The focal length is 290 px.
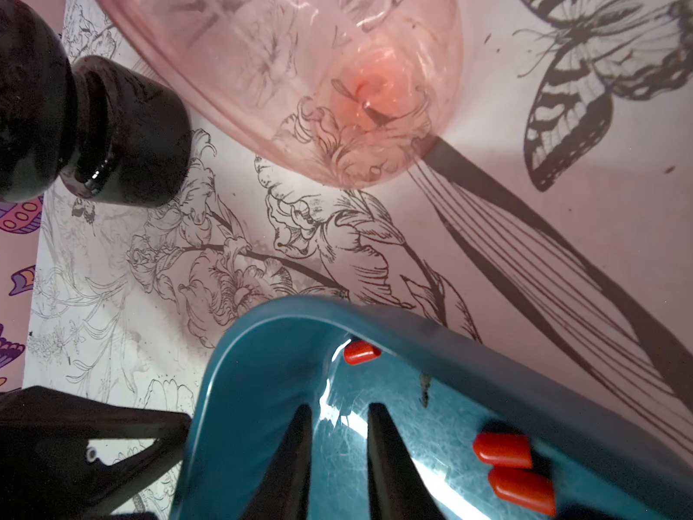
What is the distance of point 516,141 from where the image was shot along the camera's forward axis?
0.112m

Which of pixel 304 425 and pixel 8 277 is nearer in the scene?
pixel 304 425

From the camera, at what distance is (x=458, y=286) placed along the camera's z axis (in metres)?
0.123

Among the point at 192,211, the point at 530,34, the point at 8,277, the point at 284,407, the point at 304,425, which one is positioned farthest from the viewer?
the point at 8,277

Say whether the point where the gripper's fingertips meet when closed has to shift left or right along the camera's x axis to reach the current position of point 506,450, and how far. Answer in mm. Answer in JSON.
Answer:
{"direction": "right", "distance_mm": 59}

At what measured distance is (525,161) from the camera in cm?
11.1

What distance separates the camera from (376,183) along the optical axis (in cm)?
14.0

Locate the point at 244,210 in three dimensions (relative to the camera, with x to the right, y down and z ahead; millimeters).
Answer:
(-66, -30, 185)

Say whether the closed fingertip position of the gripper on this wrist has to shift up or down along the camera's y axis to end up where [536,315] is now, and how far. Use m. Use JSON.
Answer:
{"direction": "up", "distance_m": 0.030}

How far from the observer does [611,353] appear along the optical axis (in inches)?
3.92

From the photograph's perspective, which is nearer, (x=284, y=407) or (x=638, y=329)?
(x=638, y=329)

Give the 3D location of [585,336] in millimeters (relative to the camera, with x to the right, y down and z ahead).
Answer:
(82, 24, 103)

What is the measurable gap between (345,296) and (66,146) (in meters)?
0.180

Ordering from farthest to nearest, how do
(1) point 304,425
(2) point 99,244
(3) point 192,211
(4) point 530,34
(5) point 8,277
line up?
1. (5) point 8,277
2. (2) point 99,244
3. (3) point 192,211
4. (4) point 530,34
5. (1) point 304,425

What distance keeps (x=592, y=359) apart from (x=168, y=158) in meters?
0.254

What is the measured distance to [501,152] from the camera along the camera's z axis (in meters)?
0.114

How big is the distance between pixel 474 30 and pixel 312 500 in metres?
0.218

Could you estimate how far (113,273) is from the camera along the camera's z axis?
0.902ft

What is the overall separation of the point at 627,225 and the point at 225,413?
0.502 ft

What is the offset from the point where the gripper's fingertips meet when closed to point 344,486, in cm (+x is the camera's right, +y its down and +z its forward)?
(0.1, 5.5, 4.9)

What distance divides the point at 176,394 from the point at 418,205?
8.79 inches

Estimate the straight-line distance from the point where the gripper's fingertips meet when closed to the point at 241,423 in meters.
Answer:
0.051

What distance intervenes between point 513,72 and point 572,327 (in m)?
0.090

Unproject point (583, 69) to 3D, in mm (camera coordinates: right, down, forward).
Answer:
(82, -61, 102)

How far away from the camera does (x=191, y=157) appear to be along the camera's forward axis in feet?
0.696

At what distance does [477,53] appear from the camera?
11.8 centimetres

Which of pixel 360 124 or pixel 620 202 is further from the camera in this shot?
pixel 360 124
